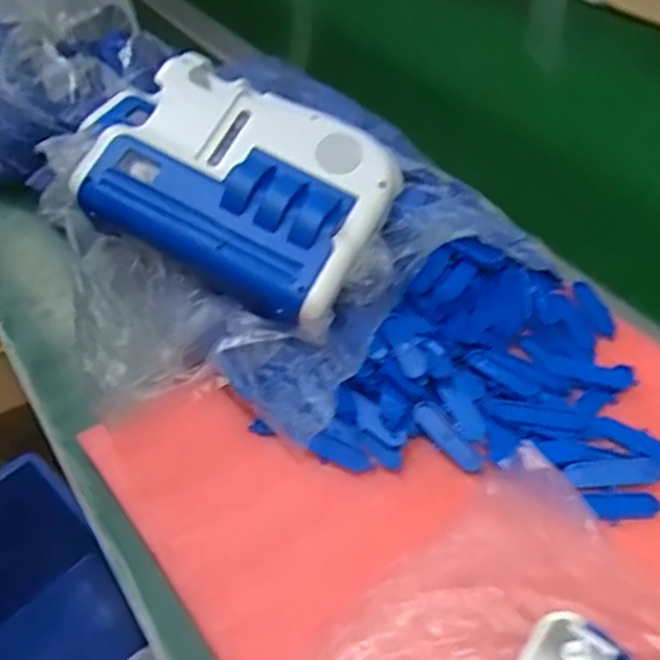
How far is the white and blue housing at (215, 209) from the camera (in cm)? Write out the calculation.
Edges: (86, 117), (355, 263)
Actual size ≈ 20.3 cm
Size in pixels = √((355 - 86)² + (263 - 117)²) = 306 px
Focal length ≈ 690 px
Depth = focal length × actual size / size in pixels = 690 × 20.3 / 306 = 45.8 cm
